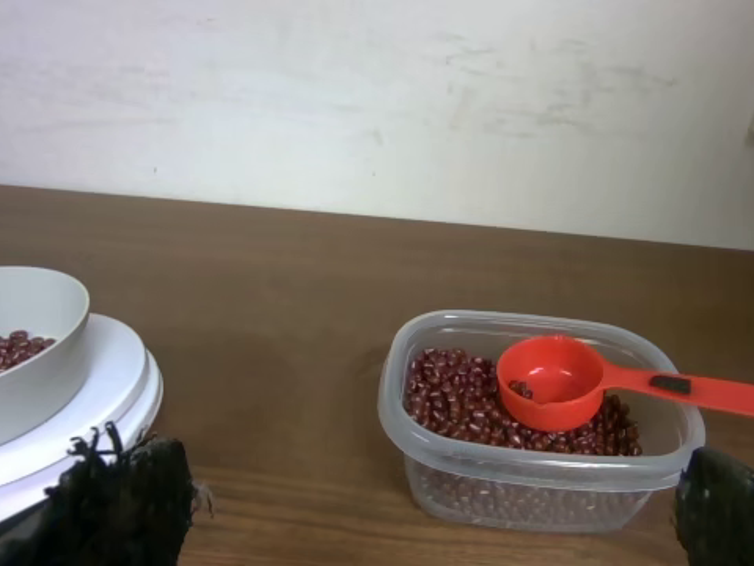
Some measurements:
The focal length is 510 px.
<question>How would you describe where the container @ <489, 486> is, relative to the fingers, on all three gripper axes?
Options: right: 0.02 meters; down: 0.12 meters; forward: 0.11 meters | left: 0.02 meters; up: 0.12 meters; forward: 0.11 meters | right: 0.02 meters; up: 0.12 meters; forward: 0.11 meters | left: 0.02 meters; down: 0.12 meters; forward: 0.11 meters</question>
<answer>right: 0.02 meters; down: 0.12 meters; forward: 0.11 meters</answer>
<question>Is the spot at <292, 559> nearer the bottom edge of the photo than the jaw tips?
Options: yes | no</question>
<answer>yes</answer>
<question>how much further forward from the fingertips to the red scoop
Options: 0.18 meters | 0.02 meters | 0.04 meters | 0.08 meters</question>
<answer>0.18 meters</answer>
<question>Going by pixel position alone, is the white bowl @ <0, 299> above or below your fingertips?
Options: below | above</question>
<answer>above</answer>
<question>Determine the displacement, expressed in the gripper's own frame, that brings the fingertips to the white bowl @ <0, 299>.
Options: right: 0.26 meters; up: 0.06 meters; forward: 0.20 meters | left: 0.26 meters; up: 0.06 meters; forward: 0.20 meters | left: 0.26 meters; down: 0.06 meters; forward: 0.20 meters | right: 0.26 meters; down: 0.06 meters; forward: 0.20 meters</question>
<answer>left: 0.26 meters; down: 0.06 meters; forward: 0.20 meters</answer>
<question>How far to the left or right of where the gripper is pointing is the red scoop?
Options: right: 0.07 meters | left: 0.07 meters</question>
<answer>right: 0.07 meters</answer>
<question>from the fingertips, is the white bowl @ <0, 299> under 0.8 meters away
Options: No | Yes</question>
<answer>Yes</answer>
